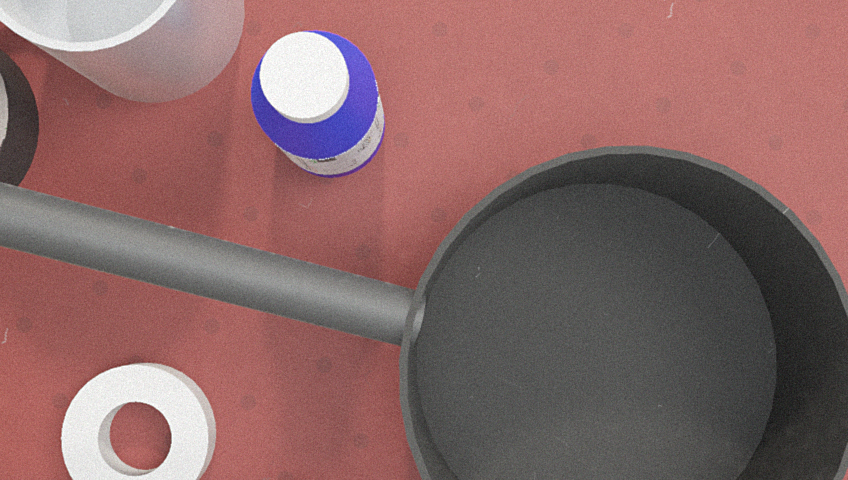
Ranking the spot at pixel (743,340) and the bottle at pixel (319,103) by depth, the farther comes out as the spot at pixel (743,340).
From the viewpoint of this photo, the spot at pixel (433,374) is 52.5 cm away.
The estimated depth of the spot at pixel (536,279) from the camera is 52.7 cm.
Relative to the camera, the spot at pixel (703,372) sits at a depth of 52.5 cm.
